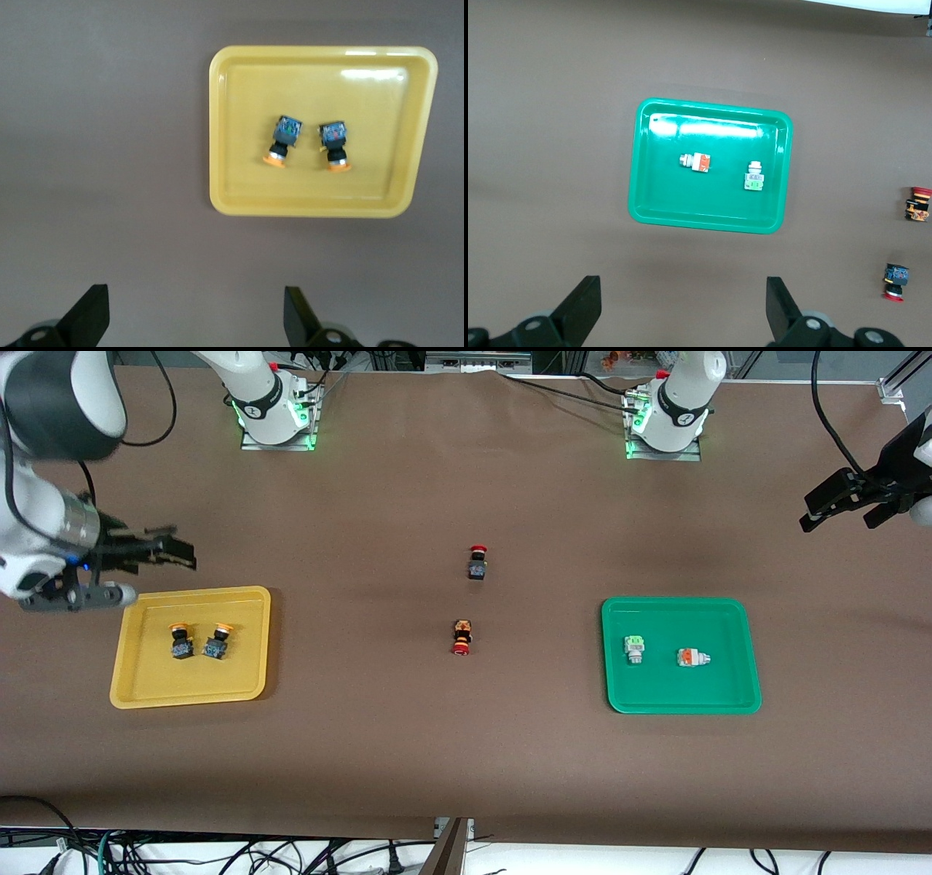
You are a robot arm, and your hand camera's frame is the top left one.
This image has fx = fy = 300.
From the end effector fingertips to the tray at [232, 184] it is 362 mm.
